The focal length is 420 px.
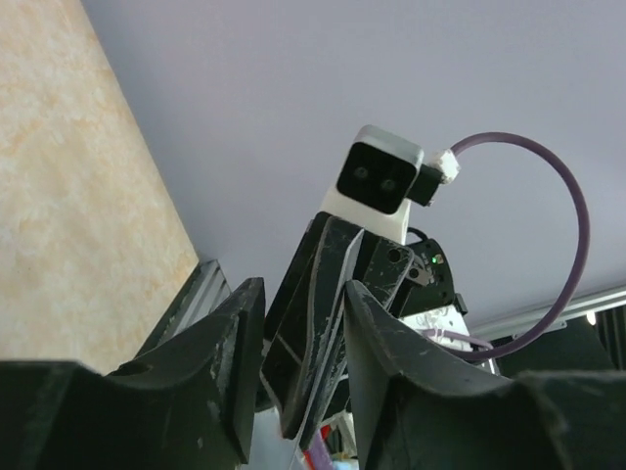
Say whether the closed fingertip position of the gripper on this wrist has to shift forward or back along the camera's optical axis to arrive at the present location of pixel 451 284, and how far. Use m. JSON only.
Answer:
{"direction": "forward", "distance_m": 0.179}

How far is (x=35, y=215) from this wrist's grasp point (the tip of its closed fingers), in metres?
0.340

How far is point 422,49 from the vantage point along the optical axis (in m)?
0.648

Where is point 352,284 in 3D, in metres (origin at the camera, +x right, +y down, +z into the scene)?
(0.012, 0.016, 0.136)

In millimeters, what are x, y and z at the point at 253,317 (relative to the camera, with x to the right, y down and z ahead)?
(-18, 24, 124)

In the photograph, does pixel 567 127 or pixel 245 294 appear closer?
pixel 245 294

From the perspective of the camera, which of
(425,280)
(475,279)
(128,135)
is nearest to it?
(425,280)

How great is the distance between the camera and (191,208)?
2.444ft

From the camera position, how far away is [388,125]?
0.689 metres

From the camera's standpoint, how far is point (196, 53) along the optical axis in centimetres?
65.7

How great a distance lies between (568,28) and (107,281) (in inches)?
28.20

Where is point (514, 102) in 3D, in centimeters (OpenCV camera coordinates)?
(31.6, -20.8, 66.8)

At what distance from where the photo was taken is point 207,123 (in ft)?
2.275

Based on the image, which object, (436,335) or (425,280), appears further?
(436,335)

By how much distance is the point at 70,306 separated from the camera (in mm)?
386

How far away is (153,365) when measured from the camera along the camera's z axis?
0.071 m

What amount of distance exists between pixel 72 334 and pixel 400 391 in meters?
0.394

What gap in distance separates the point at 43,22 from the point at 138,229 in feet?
0.875

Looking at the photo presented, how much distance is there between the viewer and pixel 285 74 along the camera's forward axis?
66.7cm

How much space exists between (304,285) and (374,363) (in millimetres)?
153

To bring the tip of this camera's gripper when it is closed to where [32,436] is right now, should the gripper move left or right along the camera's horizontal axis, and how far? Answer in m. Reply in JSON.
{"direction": "left", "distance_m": 0.016}

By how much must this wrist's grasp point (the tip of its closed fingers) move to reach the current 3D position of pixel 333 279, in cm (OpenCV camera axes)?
(1.5, 0.4, 7.7)

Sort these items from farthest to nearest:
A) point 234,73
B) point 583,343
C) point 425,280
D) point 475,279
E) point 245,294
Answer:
point 583,343 > point 475,279 > point 234,73 > point 425,280 > point 245,294

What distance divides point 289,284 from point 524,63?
1.950 ft

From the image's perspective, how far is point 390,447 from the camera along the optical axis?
7.5 cm

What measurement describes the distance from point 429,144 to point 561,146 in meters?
0.210
